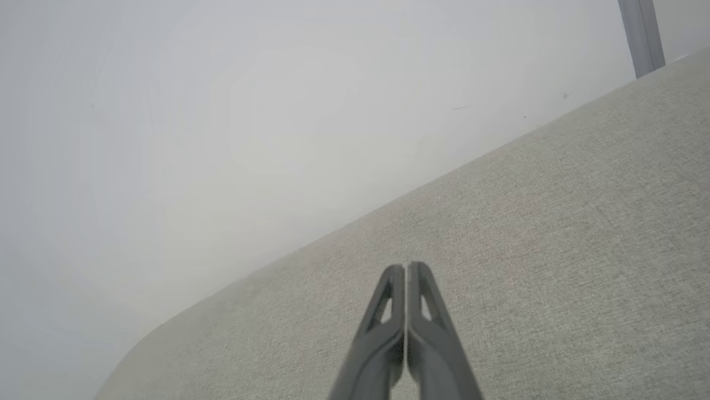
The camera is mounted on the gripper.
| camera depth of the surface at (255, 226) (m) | 0.642 |
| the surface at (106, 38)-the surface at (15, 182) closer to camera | surface at (106, 38) |
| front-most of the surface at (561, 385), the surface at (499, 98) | surface at (561, 385) |
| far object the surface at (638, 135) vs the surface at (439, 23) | surface at (439, 23) |
